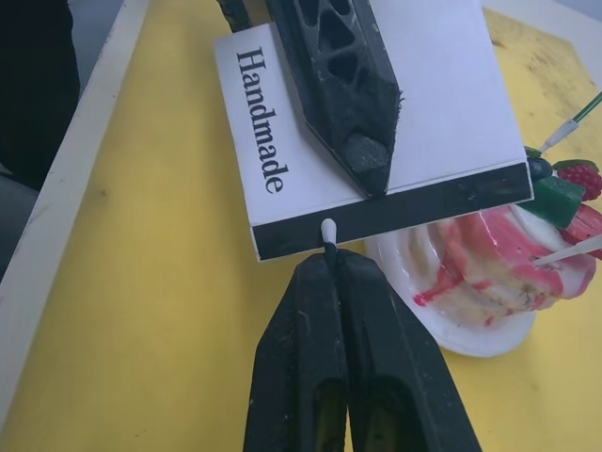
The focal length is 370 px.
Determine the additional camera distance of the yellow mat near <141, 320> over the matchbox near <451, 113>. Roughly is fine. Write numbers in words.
five centimetres
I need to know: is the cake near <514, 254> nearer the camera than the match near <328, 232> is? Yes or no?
no
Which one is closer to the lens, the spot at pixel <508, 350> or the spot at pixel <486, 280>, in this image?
the spot at pixel <486, 280>
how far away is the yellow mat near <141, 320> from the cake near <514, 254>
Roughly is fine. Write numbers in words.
sixteen centimetres
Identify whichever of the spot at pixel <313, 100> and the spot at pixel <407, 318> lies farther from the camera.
the spot at pixel <313, 100>
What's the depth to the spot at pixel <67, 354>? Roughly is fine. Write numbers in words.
fourteen centimetres
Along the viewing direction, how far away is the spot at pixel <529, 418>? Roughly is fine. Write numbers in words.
nineteen centimetres
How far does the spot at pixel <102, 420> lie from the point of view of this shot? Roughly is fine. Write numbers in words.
thirteen centimetres
